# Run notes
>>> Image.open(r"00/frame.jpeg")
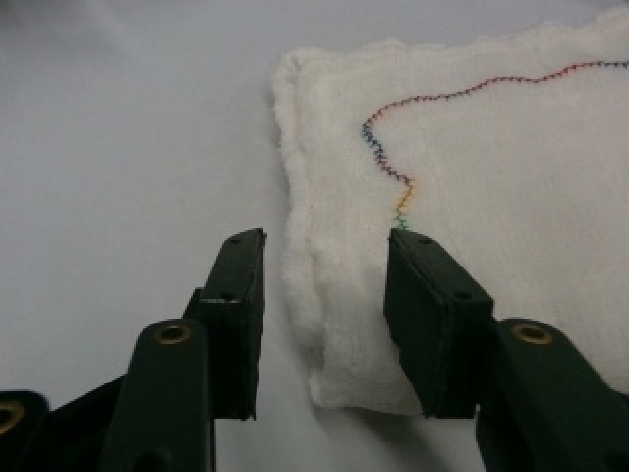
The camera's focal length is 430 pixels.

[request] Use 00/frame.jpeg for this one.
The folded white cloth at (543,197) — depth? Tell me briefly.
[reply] It's about 12.7 cm away.
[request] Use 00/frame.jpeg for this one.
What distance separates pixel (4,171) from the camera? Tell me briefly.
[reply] I'd estimate 17.0 cm.
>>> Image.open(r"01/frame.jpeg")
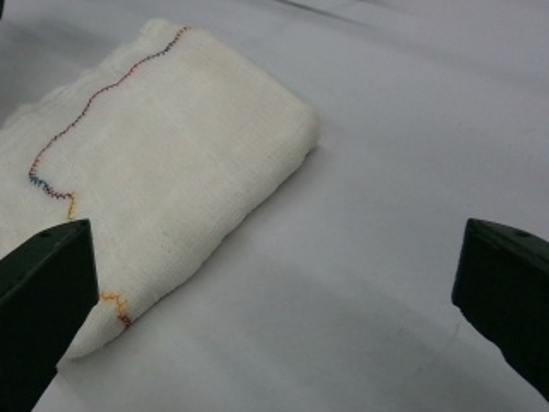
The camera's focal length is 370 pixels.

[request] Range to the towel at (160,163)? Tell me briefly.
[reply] Depth: 15.0 cm.
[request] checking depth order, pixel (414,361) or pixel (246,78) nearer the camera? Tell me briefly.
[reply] Pixel (414,361) is nearer the lens.
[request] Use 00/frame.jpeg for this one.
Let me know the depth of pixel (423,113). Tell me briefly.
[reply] Its depth is about 15.1 cm.
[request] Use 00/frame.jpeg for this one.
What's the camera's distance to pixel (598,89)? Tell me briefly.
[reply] 14.7 cm or so.
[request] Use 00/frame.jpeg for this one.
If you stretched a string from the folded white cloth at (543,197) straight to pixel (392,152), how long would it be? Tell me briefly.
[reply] roughly 4.7 cm
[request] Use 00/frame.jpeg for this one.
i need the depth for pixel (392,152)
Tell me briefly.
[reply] It's about 14.4 cm away.
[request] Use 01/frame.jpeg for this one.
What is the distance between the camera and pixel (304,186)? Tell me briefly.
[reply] The depth is 16.0 cm.
